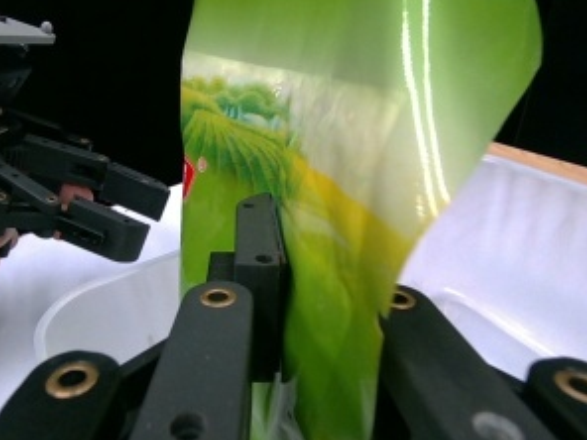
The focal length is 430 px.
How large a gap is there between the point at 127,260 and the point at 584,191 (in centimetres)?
21.8

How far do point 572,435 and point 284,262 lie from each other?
49 millimetres

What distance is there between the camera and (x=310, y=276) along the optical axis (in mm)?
77

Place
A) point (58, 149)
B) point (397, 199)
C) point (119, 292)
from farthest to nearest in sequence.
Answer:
point (58, 149)
point (119, 292)
point (397, 199)

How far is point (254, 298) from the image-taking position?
0.082m

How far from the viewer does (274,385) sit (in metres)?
0.090

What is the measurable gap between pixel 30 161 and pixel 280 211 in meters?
0.201

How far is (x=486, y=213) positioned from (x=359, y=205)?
212mm

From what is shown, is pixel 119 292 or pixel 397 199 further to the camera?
pixel 119 292

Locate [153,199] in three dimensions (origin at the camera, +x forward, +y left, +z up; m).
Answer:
(0.252, 0.084, 0.013)

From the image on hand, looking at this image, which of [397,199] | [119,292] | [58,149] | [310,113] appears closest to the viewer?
[397,199]

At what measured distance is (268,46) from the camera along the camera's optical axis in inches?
3.98

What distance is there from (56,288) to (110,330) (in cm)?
18.3

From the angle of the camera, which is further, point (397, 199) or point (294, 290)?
point (294, 290)

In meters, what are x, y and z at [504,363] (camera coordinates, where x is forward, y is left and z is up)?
(0.242, -0.111, -0.076)

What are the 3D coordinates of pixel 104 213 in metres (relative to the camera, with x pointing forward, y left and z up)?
(0.198, 0.091, 0.003)

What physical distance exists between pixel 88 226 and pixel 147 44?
740 millimetres

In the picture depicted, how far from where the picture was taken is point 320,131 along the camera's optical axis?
0.076 meters

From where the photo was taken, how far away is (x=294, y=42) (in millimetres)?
91

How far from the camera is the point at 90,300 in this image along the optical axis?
0.541 ft

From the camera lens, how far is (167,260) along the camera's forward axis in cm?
18.7

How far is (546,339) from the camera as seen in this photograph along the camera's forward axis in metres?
0.244

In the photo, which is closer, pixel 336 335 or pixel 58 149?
pixel 336 335
